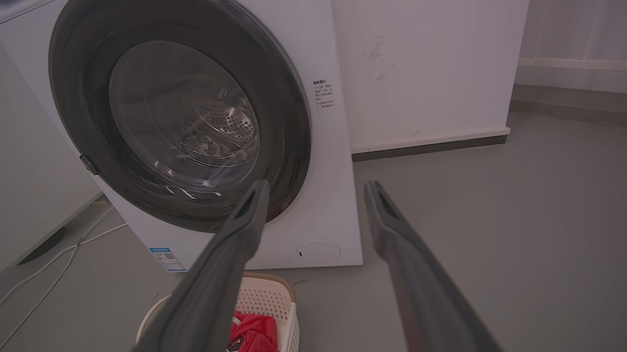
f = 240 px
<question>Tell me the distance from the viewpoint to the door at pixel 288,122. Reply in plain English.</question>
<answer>From the look of it, the door at pixel 288,122 is 39.2 cm from the camera.</answer>
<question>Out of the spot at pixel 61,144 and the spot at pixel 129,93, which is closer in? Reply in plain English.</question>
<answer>Of the spot at pixel 61,144 and the spot at pixel 129,93, nearest the camera position is the spot at pixel 129,93.</answer>
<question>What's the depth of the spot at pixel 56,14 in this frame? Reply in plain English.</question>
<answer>Looking through the camera, the spot at pixel 56,14 is about 37.4 cm away.</answer>
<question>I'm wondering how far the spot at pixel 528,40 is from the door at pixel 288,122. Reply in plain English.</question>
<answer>Between the door at pixel 288,122 and the spot at pixel 528,40, the distance is 157.7 cm.</answer>
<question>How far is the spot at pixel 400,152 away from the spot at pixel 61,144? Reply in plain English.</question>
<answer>Taking depth into account, the spot at pixel 400,152 and the spot at pixel 61,144 are 155.4 cm apart.</answer>
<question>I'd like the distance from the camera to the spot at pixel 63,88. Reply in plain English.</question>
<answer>In this image, the depth of the spot at pixel 63,88 is roughly 41.6 cm.</answer>
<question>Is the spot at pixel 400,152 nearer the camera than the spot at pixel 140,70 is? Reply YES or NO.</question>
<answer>NO.</answer>
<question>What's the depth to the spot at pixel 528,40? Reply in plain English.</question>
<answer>The spot at pixel 528,40 lies at roughly 122.0 cm from the camera.</answer>
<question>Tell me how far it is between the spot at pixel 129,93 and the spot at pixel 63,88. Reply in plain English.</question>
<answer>The real-world distance between the spot at pixel 129,93 and the spot at pixel 63,88 is approximately 10.0 cm.</answer>
